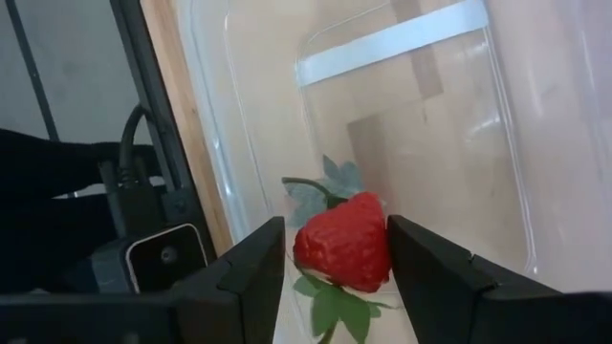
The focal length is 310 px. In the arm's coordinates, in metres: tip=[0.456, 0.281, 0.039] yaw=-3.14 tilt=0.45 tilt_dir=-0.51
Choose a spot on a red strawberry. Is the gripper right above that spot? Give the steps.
Red strawberry: pixel (345, 243)
Where the gripper would land: (336, 226)
Offset right in the picture ≈ 0.006 m
Offset up in the picture ≈ -0.002 m
Picture right, in the arm's axes = (cos(yaw), sin(yaw)) = (cos(-3.14), sin(-3.14)) = (-1.000, -0.002)
Picture up, in the arm's axes = (-sin(yaw), cos(yaw)) = (0.002, -1.000)
Move = offset right · picture right + offset up · picture up = 0.006 · (-1.000, -0.002) + (-0.002) · (0.002, -1.000) = (-0.006, 0.002) m
Goal = tip + move = (0.456, 0.281) + (-0.006, 0.002) = (0.450, 0.283) m
Distance to move = √((-0.006)² + 0.002²) = 0.006 m
Lined up (within 0.02 m)? 0.006 < 0.02, so yes
